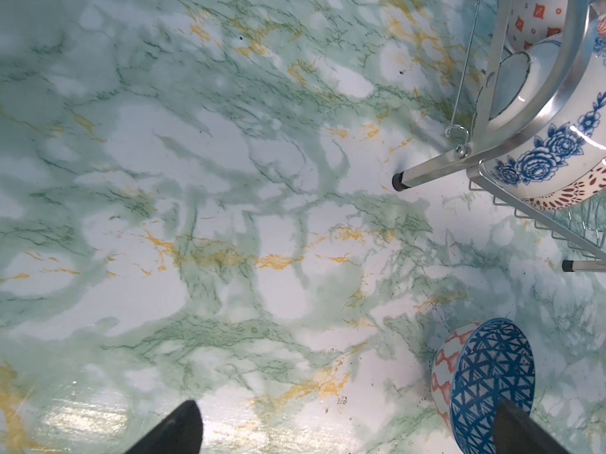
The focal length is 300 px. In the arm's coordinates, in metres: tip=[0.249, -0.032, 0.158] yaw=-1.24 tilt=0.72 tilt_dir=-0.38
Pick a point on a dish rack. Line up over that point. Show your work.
Dish rack: at (437, 169)
Spot straight below the gripper: (244, 330)
Gap right in the picture ~ 0.135 m
Gap up in the picture ~ 0.115 m
Picture right, in the arm's axes = (cos(yaw), sin(yaw)) = (cos(-1.24), sin(-1.24)) = (0.325, -0.946)
Picture up, in the arm's axes = (-sin(yaw), cos(yaw)) = (0.946, 0.325)
Move = gap right * picture right + gap up * picture up = 0.135 * (0.325, -0.946) + 0.115 * (0.946, 0.325) = (0.153, -0.090) m
Target = tip + move = (0.249, -0.032) + (0.153, -0.090) = (0.402, -0.122) m
Length of the move = sqrt(0.153**2 + (-0.090)**2) = 0.178 m
Lined up before the move (within 0.02 m)? 0.178 >= 0.02, so no
